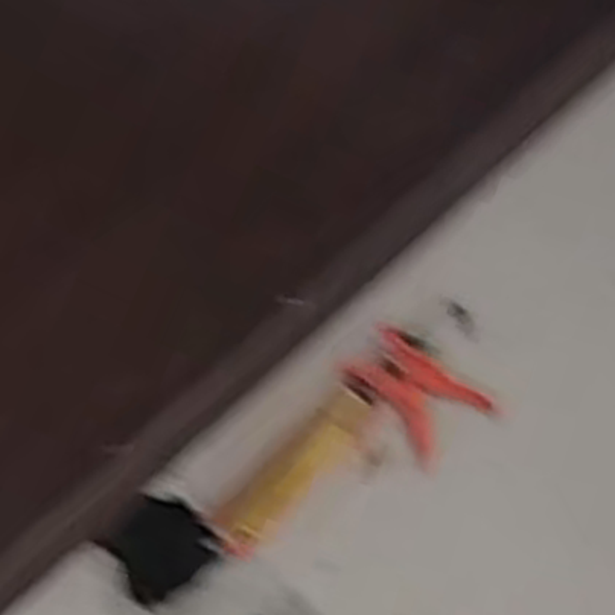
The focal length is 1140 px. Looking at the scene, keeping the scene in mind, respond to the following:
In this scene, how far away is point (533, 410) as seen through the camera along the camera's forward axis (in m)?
1.326

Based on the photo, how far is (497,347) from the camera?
135.4cm

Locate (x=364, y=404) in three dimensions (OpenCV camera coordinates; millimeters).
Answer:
(67, 112, 1329)

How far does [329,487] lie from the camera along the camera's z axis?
1309 mm

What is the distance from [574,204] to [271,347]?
3.129 feet

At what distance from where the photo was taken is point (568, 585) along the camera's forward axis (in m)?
1.230

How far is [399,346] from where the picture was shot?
1.354 m

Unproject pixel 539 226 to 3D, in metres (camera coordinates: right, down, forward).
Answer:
(0.284, -0.100, 1.375)

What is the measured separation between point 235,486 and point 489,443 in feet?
0.968

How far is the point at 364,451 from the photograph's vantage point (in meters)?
1.317

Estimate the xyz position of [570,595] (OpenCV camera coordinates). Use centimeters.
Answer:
(28.6, 31.4, 122.1)

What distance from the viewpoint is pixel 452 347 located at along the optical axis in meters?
1.354

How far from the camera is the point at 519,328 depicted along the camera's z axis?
1.364 m

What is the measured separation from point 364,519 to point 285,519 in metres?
0.089

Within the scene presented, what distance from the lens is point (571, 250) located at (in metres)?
1.376
